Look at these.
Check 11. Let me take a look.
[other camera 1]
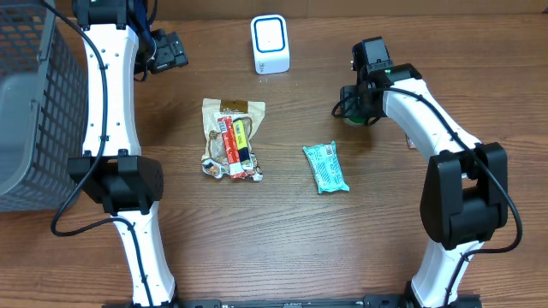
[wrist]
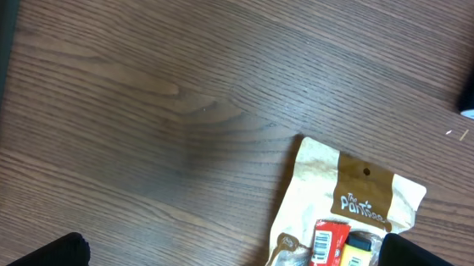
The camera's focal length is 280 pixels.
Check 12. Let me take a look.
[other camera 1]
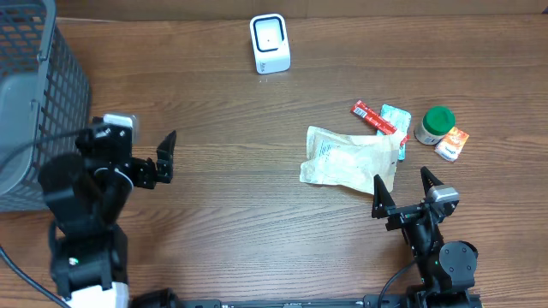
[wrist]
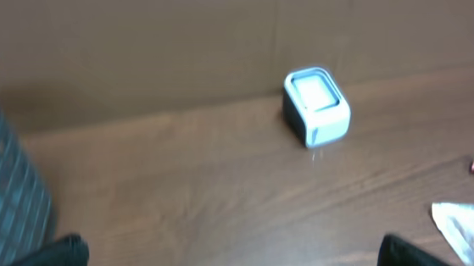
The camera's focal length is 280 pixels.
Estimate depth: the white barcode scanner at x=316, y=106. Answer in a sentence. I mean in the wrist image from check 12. It's 48.6 cm away.
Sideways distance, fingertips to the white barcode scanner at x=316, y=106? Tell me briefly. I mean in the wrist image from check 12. Probably 15.6 cm right.
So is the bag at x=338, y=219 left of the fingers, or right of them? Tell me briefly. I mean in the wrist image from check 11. Right, judging by the image.
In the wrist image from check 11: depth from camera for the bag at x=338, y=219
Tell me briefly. 25.9 cm.
